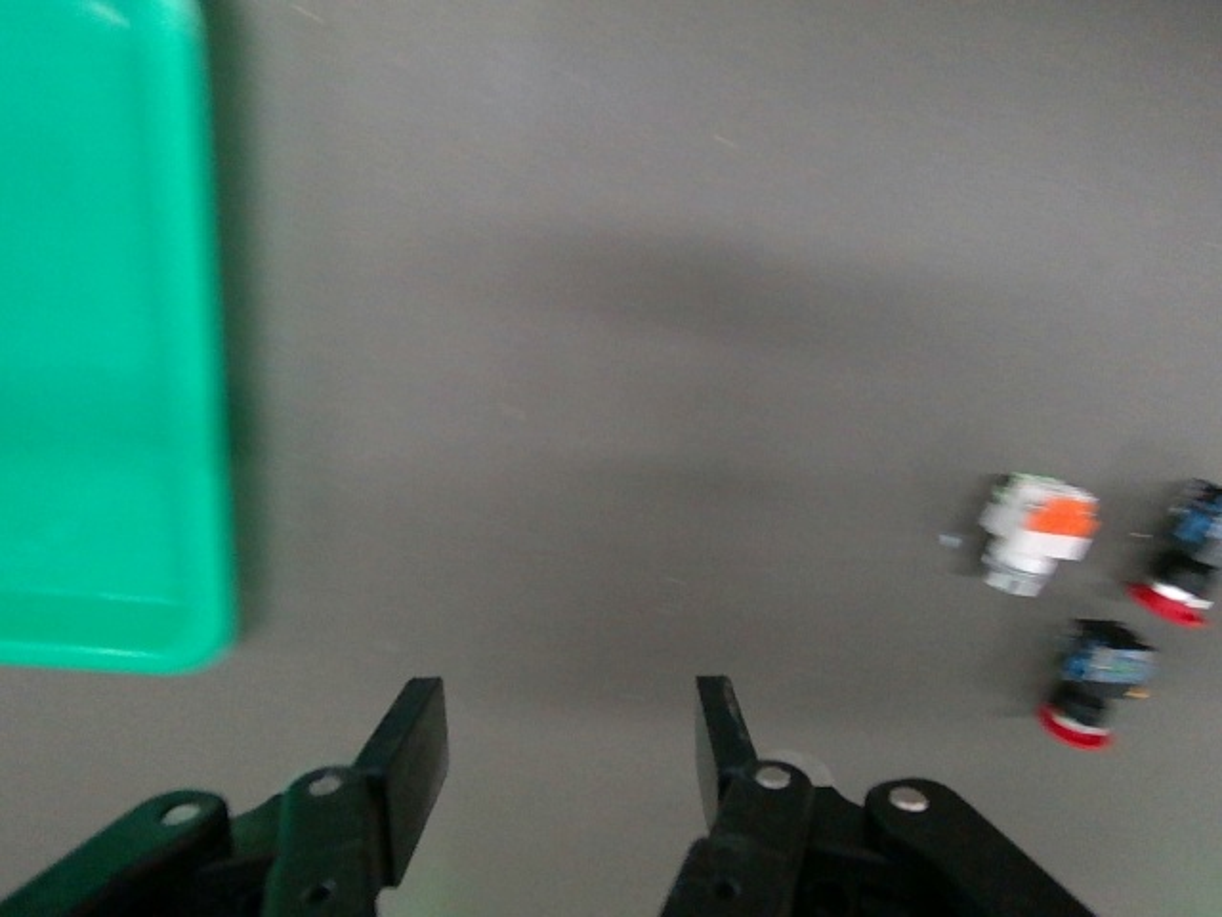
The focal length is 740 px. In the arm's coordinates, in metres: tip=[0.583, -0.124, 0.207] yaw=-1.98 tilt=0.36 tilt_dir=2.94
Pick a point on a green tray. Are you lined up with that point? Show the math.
Green tray: at (117, 554)
Going straight down, the gripper lands at: (560, 409)
Gap right in the image ≈ -0.226 m
Gap up in the image ≈ -0.067 m
Image right, in the arm's axes = (cos(yaw), sin(yaw)) = (cos(-1.98), sin(-1.98)) = (-0.398, -0.917)
Image up, in the arm's axes = (-sin(yaw), cos(yaw)) = (0.917, -0.398)
Move = gap right * image right + gap up * image up = -0.226 * (-0.398, -0.917) + (-0.067) * (0.917, -0.398) = (0.029, 0.234) m
New position = tip + move = (0.583, -0.124) + (0.029, 0.234) = (0.612, 0.110) m
Length of the move = sqrt(0.029^2 + 0.234^2) = 0.236 m
Lined up (within 0.02 m)? 0.236 >= 0.02, so no
